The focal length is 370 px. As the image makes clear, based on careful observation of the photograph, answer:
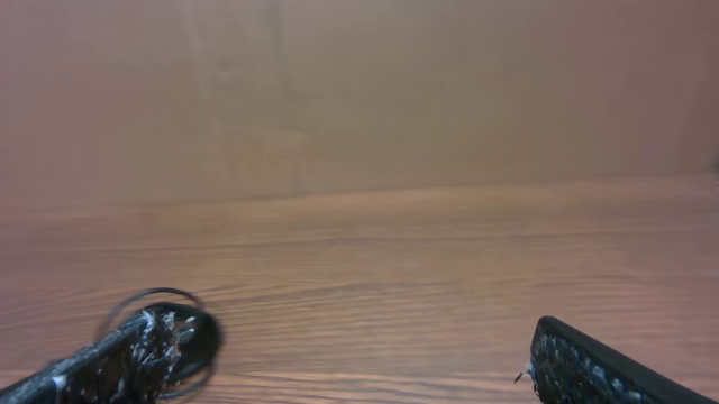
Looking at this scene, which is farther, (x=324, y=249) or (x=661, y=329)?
(x=324, y=249)

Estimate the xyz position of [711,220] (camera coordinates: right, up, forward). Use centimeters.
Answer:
(44.7, -2.5, 45.5)

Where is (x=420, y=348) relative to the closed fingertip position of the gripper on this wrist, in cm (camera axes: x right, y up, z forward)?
(5.7, -9.6, 22.8)

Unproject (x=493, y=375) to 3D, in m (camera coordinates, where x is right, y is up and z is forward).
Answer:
(0.110, -0.140, 0.289)

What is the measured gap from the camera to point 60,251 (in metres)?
0.56

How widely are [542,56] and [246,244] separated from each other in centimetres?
51.0

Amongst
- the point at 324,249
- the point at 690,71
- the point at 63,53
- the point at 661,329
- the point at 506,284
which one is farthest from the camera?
the point at 63,53

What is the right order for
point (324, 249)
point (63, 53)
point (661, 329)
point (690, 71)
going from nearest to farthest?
point (661, 329) → point (324, 249) → point (690, 71) → point (63, 53)

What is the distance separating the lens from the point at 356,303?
38.3cm

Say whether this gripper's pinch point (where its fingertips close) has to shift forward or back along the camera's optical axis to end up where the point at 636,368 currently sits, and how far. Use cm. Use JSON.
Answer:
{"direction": "back", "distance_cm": 2.9}

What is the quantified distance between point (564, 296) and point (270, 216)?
1.403 ft

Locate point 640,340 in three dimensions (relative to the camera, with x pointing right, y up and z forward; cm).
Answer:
(24.0, -11.8, 30.5)

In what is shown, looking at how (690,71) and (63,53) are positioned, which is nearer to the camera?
(690,71)

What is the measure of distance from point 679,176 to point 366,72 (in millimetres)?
523

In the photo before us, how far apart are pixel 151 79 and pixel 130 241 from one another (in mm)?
269

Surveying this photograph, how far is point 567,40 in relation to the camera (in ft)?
1.71

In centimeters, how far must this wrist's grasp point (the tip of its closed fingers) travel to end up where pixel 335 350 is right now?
25.6

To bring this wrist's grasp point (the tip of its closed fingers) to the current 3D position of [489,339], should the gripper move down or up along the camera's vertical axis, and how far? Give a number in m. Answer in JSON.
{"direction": "down", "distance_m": 0.089}

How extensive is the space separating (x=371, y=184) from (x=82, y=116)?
1.725 feet

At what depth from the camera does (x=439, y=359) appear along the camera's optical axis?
12.17 inches

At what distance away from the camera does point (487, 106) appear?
570 mm

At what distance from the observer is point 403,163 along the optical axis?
2.040ft

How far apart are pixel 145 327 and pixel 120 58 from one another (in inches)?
26.14

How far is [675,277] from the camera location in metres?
0.37

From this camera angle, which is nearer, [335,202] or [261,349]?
[261,349]

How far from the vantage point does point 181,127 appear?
63.2 cm

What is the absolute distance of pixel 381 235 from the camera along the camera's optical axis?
505mm
